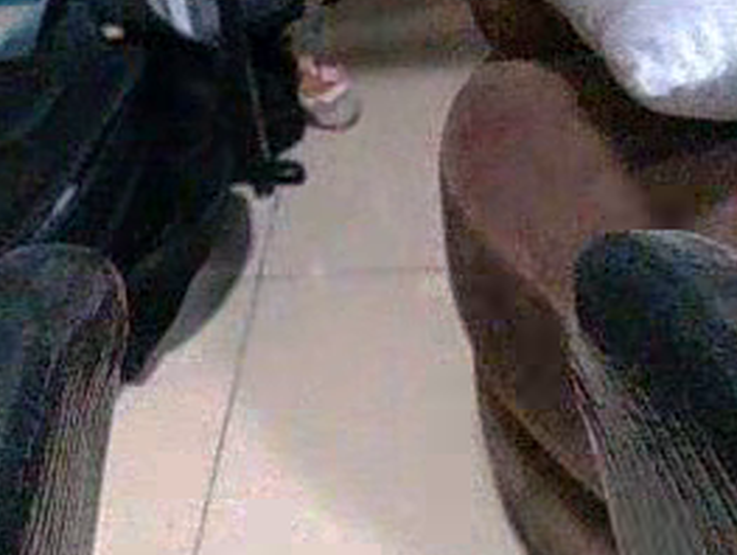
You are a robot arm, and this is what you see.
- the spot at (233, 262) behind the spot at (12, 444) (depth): 50.0 in
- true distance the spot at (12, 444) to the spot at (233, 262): 50.3 in
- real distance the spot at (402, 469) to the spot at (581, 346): 37.5 in
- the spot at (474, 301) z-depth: 31.5 in
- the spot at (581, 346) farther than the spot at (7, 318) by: 1.0 in
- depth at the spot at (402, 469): 41.2 in
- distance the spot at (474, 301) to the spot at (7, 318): 28.5 in
